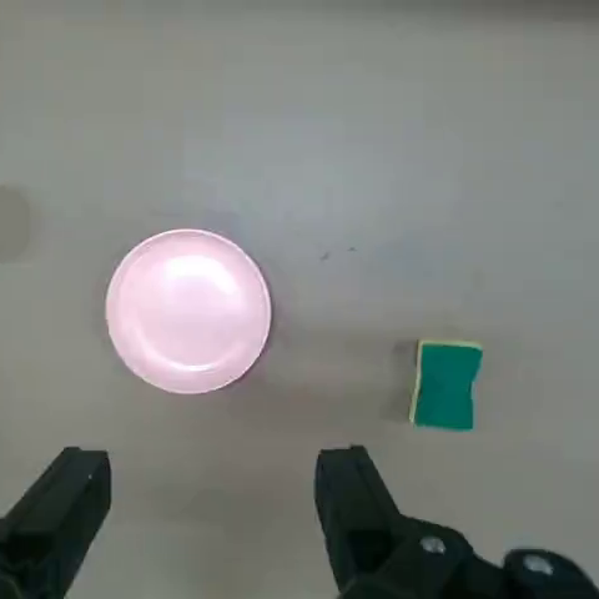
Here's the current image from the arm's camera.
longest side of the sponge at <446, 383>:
10.4 cm.
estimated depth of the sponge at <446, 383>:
55.5 cm.
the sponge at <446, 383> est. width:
6.7 cm.
